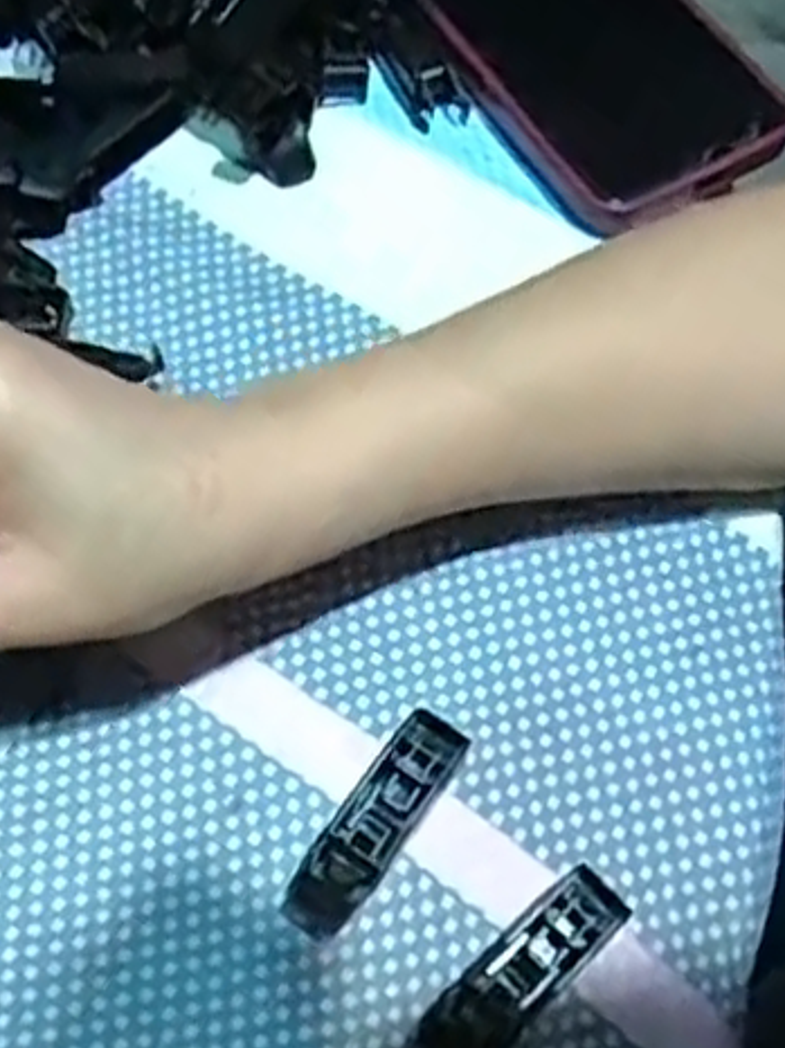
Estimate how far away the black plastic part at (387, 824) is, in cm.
31.3
